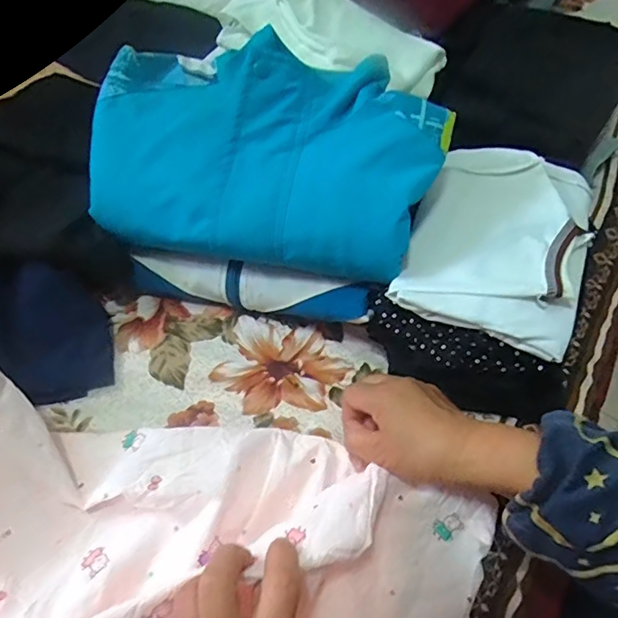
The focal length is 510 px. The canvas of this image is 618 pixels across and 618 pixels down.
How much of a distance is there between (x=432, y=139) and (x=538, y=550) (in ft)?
1.061

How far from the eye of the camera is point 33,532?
0.366m

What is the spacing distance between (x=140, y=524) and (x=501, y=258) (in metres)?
0.352

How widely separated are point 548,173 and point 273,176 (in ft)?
0.887

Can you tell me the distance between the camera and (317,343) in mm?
488

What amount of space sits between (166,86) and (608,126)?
55.8 cm

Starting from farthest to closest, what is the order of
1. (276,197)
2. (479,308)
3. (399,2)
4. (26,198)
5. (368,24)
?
(399,2)
(368,24)
(26,198)
(276,197)
(479,308)

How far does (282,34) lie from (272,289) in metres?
0.311

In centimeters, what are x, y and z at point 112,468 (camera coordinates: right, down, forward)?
(-14.9, 12.1, 39.0)

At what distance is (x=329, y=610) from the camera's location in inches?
13.50

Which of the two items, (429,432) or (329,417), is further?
(329,417)

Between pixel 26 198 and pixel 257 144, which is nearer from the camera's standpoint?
pixel 257 144

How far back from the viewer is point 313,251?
42.8 cm

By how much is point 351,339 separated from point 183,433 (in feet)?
0.591

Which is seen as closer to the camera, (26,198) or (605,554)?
(605,554)

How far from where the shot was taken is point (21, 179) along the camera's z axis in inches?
21.24

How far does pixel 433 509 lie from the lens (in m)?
0.385

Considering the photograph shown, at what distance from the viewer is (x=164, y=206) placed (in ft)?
1.491

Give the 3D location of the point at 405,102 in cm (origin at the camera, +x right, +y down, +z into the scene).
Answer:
(8.6, -18.3, 45.4)

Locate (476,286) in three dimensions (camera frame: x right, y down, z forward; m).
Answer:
(0.132, -0.018, 0.408)

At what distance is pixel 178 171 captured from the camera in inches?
17.99

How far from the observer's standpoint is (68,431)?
430 millimetres

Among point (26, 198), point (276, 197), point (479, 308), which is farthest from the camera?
point (26, 198)
